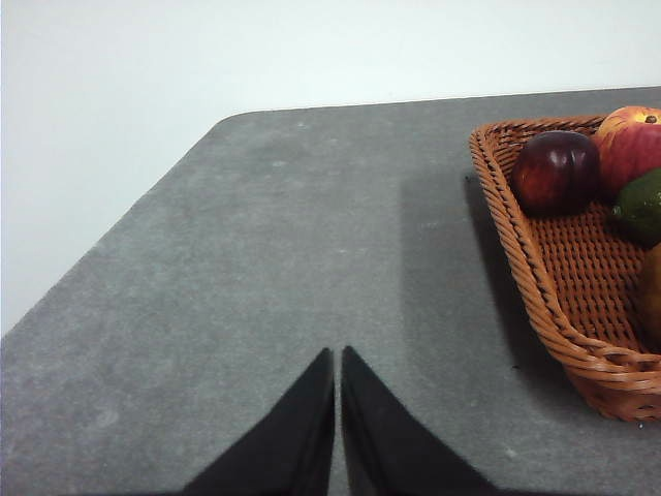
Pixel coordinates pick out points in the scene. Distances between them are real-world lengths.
[INFO] distance the point at [79, 368] to the point at [387, 21]: 57.9cm
[INFO] distance the point at [255, 340] to the point at [71, 33]: 65.1cm
[INFO] distance the point at [339, 110] to the point at [195, 380]: 54.5cm
